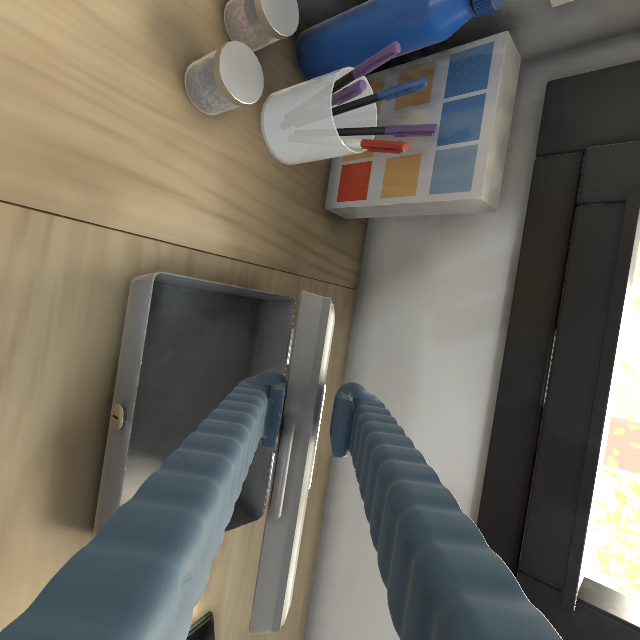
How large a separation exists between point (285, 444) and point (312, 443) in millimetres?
23

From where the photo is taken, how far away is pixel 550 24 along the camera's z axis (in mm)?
436

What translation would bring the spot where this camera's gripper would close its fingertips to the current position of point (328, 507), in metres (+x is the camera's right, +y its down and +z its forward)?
(0.021, 0.222, 0.334)

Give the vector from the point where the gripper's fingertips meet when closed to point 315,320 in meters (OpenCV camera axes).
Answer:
(0.005, -0.066, -0.007)

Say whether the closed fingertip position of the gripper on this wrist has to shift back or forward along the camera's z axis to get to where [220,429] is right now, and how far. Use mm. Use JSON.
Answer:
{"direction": "back", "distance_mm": 124}

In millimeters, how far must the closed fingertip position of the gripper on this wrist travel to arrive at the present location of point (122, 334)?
191

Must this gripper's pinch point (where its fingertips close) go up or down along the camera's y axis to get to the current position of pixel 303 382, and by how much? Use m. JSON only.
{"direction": "up", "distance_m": 0.022}

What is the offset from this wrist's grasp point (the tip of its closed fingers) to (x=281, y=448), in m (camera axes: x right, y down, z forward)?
(-0.018, 0.022, -0.014)

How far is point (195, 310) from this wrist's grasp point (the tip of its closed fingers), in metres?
0.185

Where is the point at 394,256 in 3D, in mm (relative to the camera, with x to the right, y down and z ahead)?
(108, -92, 593)

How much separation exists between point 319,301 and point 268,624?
0.762 ft

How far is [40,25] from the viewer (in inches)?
11.67

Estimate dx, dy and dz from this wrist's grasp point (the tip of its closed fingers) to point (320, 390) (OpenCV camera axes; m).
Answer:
(0.009, -0.015, -0.002)

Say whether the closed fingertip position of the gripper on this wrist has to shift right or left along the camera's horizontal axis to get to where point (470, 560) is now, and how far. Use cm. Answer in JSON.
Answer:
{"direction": "right", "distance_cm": 4.5}

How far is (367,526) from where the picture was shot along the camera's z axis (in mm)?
582

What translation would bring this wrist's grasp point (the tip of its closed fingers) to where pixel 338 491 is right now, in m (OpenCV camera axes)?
(0.036, 0.193, 0.324)

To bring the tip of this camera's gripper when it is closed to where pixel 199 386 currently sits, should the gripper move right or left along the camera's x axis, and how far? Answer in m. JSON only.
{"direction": "left", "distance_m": 0.118}

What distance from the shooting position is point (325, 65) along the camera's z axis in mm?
464

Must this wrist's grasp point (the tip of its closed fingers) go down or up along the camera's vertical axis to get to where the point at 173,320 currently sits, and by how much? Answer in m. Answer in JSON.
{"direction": "up", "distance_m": 0.066}
